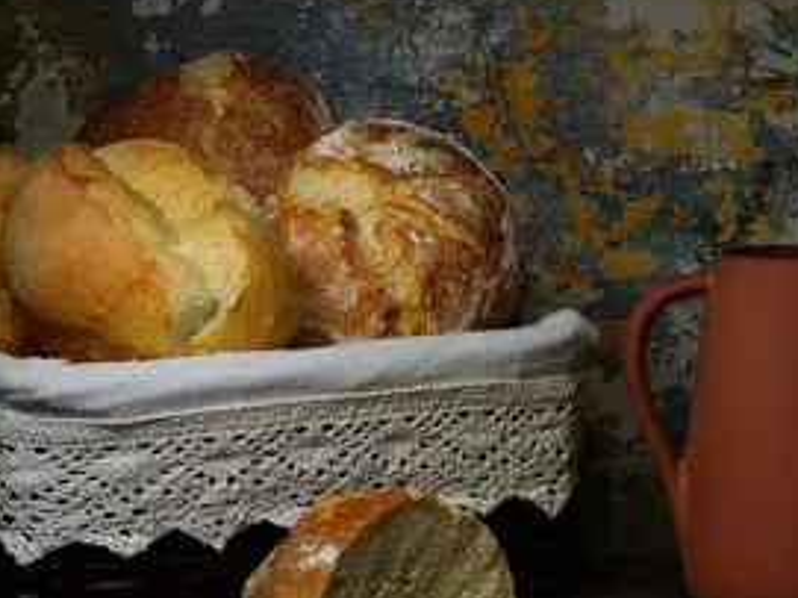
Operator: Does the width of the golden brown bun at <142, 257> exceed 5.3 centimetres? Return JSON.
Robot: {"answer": true}
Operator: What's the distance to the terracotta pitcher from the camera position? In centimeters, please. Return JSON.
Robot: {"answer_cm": 101.9}
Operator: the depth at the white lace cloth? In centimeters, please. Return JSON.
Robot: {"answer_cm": 98.8}
